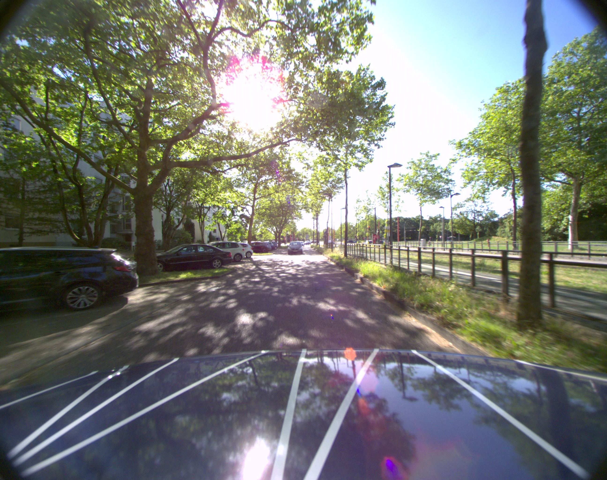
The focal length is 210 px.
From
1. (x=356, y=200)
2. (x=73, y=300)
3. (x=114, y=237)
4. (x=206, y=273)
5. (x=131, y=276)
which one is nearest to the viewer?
(x=73, y=300)

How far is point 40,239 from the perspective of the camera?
65.7 ft

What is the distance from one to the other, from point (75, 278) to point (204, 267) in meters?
6.74

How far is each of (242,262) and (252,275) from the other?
21.9ft

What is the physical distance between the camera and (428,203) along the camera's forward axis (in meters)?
28.4

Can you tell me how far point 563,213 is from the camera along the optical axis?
25.7 metres

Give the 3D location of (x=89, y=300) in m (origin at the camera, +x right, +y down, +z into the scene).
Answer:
(-4.94, 1.33, 4.90)

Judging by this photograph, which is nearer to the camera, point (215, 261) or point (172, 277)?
point (172, 277)

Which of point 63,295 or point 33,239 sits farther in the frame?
point 33,239

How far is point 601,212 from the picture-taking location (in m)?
29.4

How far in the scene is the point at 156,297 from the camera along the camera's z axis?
6.58m

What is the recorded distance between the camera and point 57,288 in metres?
4.57

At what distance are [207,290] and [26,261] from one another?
4.16 m

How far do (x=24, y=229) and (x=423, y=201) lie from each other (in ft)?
119

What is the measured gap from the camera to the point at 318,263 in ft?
50.3

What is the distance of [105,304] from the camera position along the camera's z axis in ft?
16.7

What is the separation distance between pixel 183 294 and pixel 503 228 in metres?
56.3

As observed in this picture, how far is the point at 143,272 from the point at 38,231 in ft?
61.0

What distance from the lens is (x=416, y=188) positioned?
2598 centimetres

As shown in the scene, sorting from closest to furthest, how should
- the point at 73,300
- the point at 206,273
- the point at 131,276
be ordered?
the point at 73,300, the point at 131,276, the point at 206,273

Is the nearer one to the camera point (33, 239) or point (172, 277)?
point (172, 277)

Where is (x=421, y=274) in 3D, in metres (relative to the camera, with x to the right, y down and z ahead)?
(4.37, 1.18, 7.95)

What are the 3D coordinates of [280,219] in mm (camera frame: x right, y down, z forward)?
(-5502, -5238, 48898)
